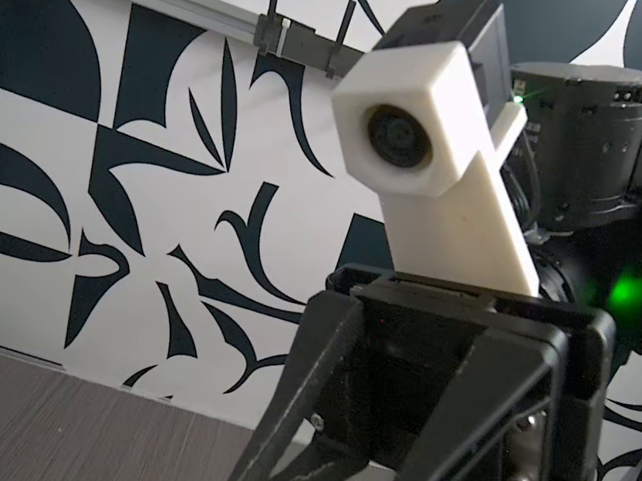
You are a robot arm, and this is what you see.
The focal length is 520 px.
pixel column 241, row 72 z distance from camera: 62cm
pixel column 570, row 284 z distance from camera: 23cm
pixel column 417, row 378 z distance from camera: 18cm
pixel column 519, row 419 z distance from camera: 14cm
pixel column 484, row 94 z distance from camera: 14cm
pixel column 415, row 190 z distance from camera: 15cm
